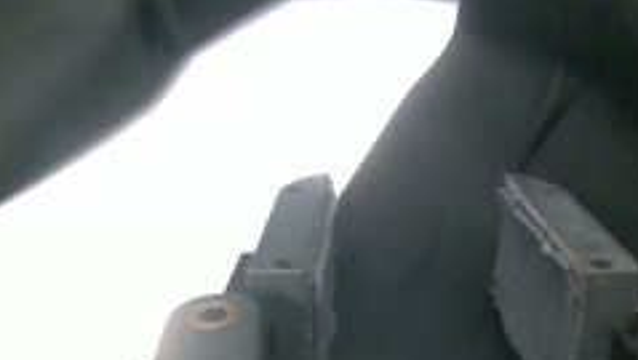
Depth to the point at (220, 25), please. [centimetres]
About 17.4 centimetres.
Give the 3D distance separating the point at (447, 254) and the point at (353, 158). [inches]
About 1.4 inches apart.
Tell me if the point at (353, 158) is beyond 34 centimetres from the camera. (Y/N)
N.
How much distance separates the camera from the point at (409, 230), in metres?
Roughly 0.120 metres from the viewpoint.
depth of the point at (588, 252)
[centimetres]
Roughly 7.2 centimetres from the viewpoint.
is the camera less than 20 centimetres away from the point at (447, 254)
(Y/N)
Y.
